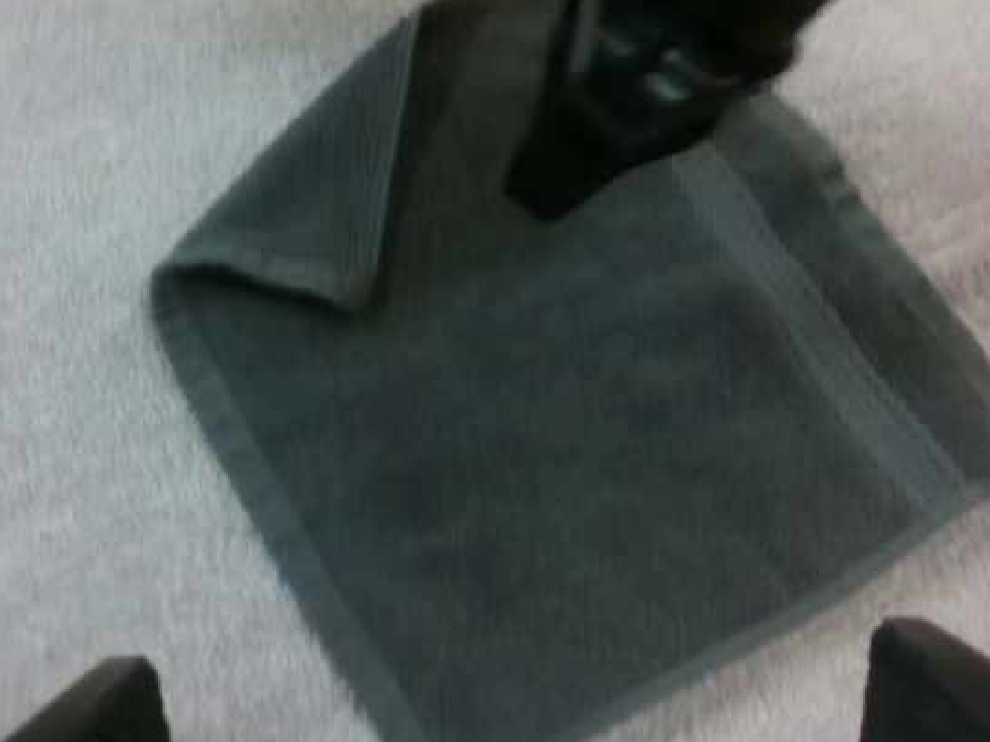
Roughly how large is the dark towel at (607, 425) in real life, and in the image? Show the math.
Actual size ≈ 25.2 cm
Endpoints: (380, 41), (741, 650)
Size in the image = √((741 - 380)² + (650 - 41)²) = 708 px
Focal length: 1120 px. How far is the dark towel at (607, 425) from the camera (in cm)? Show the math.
Depth = focal length · actual size / size in the image = 1120 · 25.2 / 708 = 39.9 cm
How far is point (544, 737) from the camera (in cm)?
33.0
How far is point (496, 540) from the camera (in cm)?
35.1
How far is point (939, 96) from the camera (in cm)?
46.4
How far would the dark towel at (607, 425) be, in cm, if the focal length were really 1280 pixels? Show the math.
Depth = focal length · actual size / size in the image = 1280 · 25.2 / 708 = 45.6 cm
